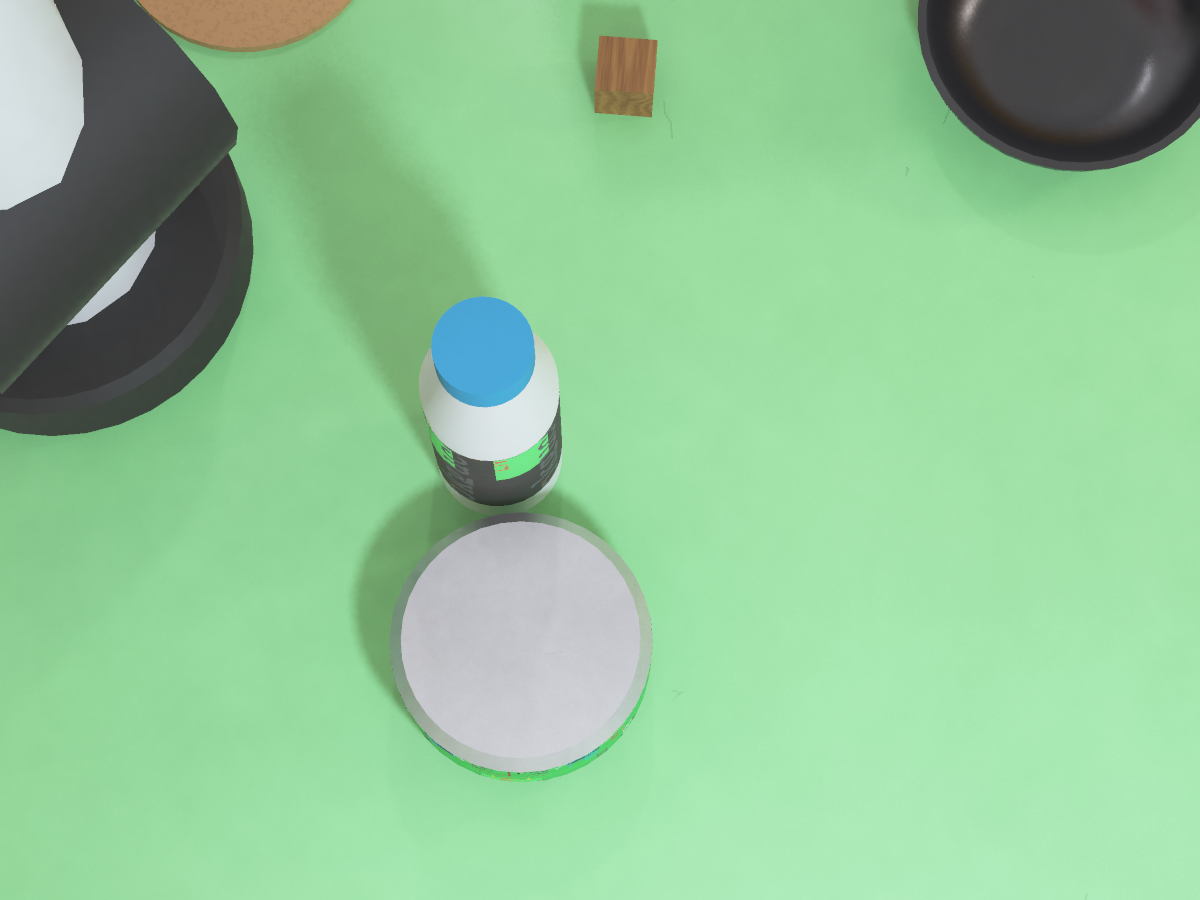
Prompt: What distance is the block at <625, 76> from the camera at? Reply in plain English.
Response: The block at <625, 76> sits about 31.3 inches away.

Prompt: Could you estimate how far the bottle at <492, 407> is from the camera? Reply in plain English.
Response: 26.5 inches, roughly.

Prompt: The can at <521, 646> from point <396, 402>, distance? Reply in plain English.
Response: Around 4.2 inches.

Prompt: Give me the depth of the can at <521, 646>. Reply in plain English.
Response: Somewhere near 28.7 inches.

Prompt: What is the direct line distance between point <978, 26> and the bottle at <492, 407>? Reply in plain English.
Response: 10.3 inches or so.

Prompt: What's nearer the camera in this picture, point <100, 181> or point <396, 402>? Reply in plain English.
Response: Point <100, 181> is in front.

Prompt: Point <617, 89> is how far from the camera? Reply in plain English.
Response: Looks like 31.3 inches.

Prompt: How far does point <288, 558> lie from the point of view of this shot? Reply in plain English.
Response: 30.4 inches.

